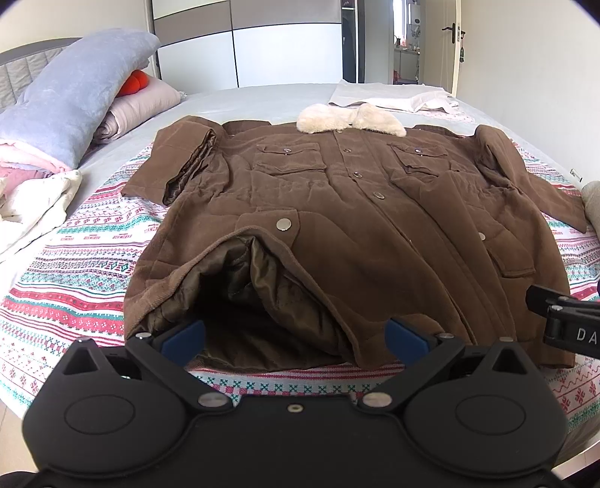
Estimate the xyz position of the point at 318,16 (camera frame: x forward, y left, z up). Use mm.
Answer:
(1560, -186, 1824)

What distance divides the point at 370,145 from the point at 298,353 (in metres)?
0.451

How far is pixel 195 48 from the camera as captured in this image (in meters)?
1.765

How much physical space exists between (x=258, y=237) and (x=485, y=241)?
25.7 centimetres

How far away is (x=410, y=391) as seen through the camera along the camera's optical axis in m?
0.061

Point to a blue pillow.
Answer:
(71,94)

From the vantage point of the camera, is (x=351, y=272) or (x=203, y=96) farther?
(x=203, y=96)

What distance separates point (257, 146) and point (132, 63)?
0.829m

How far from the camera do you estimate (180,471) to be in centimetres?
3.6

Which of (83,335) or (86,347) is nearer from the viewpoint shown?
(86,347)

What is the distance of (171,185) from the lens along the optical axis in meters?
0.405

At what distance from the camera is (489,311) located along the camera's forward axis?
190 mm

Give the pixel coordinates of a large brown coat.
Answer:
(338,210)

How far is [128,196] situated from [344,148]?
0.415 metres

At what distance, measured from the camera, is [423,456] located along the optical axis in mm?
39

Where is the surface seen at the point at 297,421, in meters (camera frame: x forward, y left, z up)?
(0.053, -0.001, -0.036)

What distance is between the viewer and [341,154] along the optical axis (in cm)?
48.0

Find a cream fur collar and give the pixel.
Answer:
(349, 119)

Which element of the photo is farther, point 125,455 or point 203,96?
point 203,96

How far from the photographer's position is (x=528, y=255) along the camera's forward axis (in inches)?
9.15

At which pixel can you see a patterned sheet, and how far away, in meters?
(75,278), 0.293 meters
